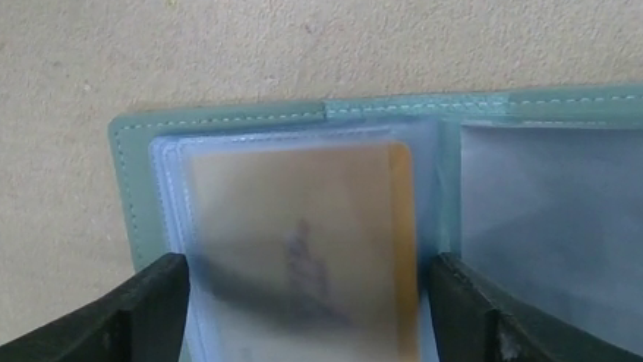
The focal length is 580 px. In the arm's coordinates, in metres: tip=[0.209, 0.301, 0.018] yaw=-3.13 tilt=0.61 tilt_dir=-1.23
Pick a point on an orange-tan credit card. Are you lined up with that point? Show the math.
Orange-tan credit card: pixel (308, 227)
Where the gripper would land if lowered vertically: (311, 260)
Offset right in the image ≈ -0.001 m
Offset up in the image ≈ 0.009 m
Image right, in the arm's axes = (cos(yaw), sin(yaw)) = (cos(-3.13), sin(-3.13)) = (-1.000, -0.012)
Image up, in the arm's axes = (-sin(yaw), cos(yaw)) = (0.012, -1.000)
Move = offset right × image right + offset up × image up = -0.001 × (-1.000, -0.012) + 0.009 × (0.012, -1.000) = (0.001, -0.009) m
Goal = tip + move = (0.209, 0.301) + (0.001, -0.009) = (0.210, 0.292) m
Length of the move = √(0.001² + (-0.009)²) = 0.009 m
Lined up (within 0.02 m)? 0.009 < 0.02, so yes
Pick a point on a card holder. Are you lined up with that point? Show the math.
Card holder: pixel (611, 204)
Where the gripper would land if lowered vertically: (311, 260)
Offset right in the image ≈ 0.072 m
Offset up in the image ≈ 0.018 m
Image right, in the arm's axes = (cos(yaw), sin(yaw)) = (cos(-3.13), sin(-3.13)) = (-1.000, -0.012)
Image up, in the arm's axes = (-sin(yaw), cos(yaw)) = (0.012, -1.000)
Move = offset right × image right + offset up × image up = 0.072 × (-1.000, -0.012) + 0.018 × (0.012, -1.000) = (-0.072, -0.019) m
Goal = tip + move = (0.209, 0.301) + (-0.072, -0.019) = (0.137, 0.282) m
Length of the move = √((-0.072)² + (-0.019)²) = 0.074 m
Lined up (within 0.02 m)? 0.074 ≥ 0.02, so no
